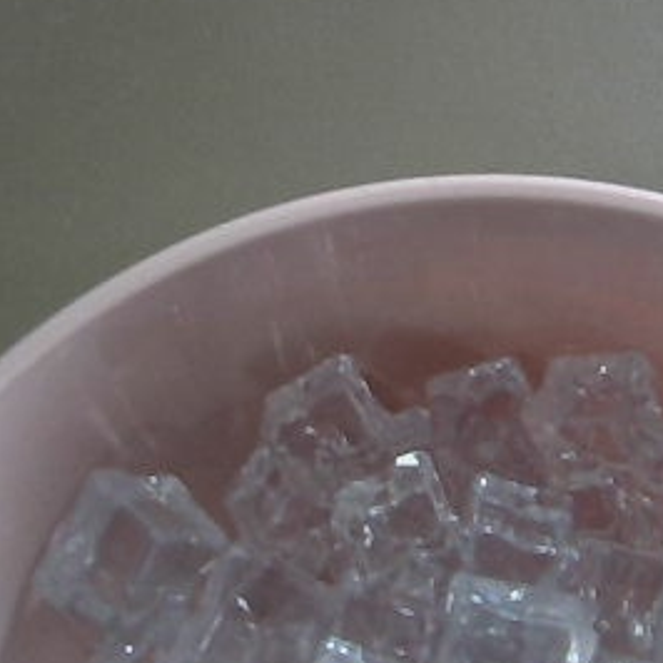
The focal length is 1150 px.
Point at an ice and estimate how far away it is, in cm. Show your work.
Pixel: (133, 544)
Opposite edges: (90, 622), (175, 479)
Apparent size = sqrt((175 - 90)^2 + (622 - 479)^2) = 166 px
Real size: about 2.9 cm
Depth = focal length * real size / apparent size = 1150 * 2.9 / 166 = 20.1 cm
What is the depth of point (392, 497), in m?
0.208
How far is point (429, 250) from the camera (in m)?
0.174
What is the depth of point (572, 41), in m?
0.264
